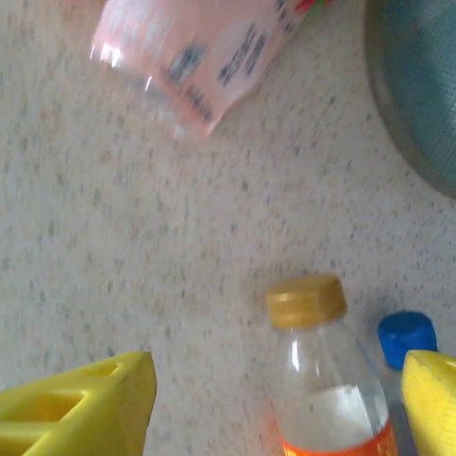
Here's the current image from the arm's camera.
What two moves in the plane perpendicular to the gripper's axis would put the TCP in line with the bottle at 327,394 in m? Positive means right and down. 0.024, 0.077
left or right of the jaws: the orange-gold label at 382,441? right
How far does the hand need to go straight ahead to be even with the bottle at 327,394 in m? 0.057
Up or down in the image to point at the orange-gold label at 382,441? down
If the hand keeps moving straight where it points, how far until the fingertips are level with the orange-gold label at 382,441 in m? 0.044
